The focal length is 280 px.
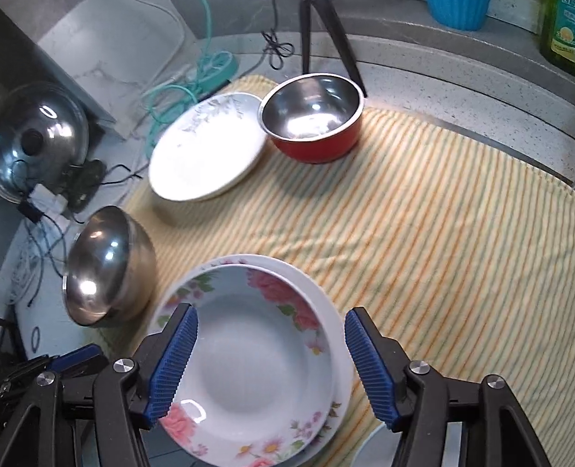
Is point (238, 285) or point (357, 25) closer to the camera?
point (238, 285)

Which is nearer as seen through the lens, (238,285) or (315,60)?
(238,285)

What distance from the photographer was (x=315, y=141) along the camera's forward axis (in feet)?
0.79

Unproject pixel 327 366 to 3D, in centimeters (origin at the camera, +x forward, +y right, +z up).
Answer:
(19.1, 3.1, -9.8)

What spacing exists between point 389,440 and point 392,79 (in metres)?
0.44

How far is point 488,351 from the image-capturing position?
173 millimetres

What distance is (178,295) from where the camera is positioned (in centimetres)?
24.3

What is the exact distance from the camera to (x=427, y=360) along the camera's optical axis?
0.19 metres

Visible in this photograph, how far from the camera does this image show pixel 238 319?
247 millimetres

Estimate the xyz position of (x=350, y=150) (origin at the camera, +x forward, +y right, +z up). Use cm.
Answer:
(29.2, 6.9, 9.0)

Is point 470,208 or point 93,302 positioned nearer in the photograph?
point 470,208

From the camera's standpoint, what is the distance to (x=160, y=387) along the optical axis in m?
0.07

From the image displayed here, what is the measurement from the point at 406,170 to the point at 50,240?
0.68 metres

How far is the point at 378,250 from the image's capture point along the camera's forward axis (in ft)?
0.79

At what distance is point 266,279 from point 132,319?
200 millimetres

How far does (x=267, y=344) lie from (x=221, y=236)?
128 millimetres

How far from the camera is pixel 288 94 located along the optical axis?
296 millimetres

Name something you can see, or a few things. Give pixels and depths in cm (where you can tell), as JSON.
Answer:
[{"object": "plain white plate", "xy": [319, 305], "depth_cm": 20.7}, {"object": "floral deep plate", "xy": [258, 370], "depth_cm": 22.5}, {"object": "pot lid", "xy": [32, 140]}, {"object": "striped cloth", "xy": [451, 232], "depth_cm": 22.3}, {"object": "large steel bowl", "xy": [106, 264], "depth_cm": 29.3}, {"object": "blue cup", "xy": [456, 0]}]
